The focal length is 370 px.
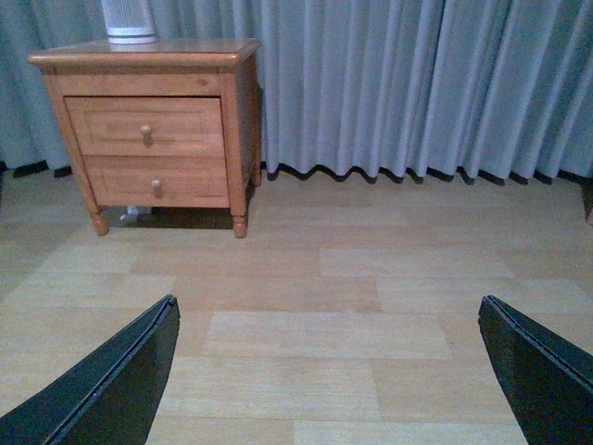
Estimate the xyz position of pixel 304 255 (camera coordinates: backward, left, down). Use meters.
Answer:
(-1.046, -0.021, 0.081)

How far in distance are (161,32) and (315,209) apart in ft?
2.300

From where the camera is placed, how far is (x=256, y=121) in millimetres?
1184

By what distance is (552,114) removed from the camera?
121.2 cm

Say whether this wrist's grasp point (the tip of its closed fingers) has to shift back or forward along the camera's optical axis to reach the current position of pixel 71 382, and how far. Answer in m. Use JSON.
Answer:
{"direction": "back", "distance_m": 0.031}

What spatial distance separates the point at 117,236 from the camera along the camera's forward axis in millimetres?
1090

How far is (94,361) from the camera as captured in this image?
7.4cm

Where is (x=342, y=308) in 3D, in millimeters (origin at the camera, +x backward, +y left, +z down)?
(-863, -106, 190)

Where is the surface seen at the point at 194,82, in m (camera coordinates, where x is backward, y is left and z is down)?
(-0.845, 0.236, -0.331)

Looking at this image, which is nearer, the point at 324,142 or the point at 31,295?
the point at 31,295

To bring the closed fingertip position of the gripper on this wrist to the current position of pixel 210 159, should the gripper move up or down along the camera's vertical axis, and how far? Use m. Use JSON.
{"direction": "up", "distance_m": 0.191}

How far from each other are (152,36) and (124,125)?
247 mm

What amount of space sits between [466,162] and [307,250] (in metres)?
0.734

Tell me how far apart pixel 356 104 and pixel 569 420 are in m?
1.243

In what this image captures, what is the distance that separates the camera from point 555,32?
3.542 ft

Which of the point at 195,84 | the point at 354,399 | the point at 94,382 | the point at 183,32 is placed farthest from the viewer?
the point at 183,32

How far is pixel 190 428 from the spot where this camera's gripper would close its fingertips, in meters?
0.627

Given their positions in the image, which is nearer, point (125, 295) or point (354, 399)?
point (354, 399)

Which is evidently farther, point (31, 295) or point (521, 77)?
point (521, 77)

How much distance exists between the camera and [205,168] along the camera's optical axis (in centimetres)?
94.3

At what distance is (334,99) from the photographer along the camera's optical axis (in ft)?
4.032

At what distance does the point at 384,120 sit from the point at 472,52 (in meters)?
0.323

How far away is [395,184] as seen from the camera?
1.418 m

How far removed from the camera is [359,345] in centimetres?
77.1

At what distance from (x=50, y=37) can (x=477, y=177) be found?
1.554 m

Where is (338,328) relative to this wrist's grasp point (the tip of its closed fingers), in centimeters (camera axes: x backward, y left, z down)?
(-70.9, -8.4, 20.1)

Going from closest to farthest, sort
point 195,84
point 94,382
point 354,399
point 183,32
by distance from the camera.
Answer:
1. point 94,382
2. point 354,399
3. point 195,84
4. point 183,32
